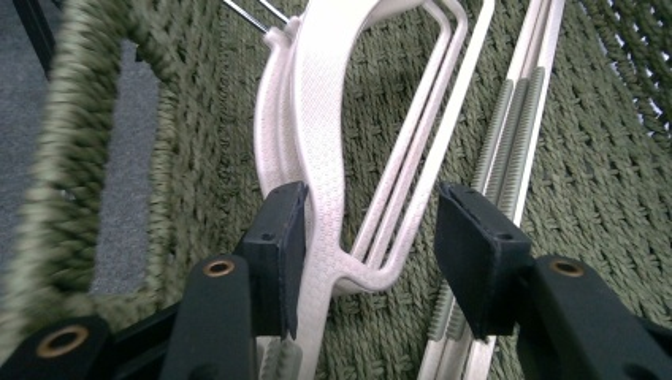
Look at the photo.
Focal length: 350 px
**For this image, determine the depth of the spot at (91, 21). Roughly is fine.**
8 centimeters

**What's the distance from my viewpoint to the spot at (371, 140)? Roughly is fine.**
20 centimeters

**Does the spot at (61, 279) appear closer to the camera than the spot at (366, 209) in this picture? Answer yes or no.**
yes

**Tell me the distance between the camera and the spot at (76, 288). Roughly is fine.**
7 centimeters

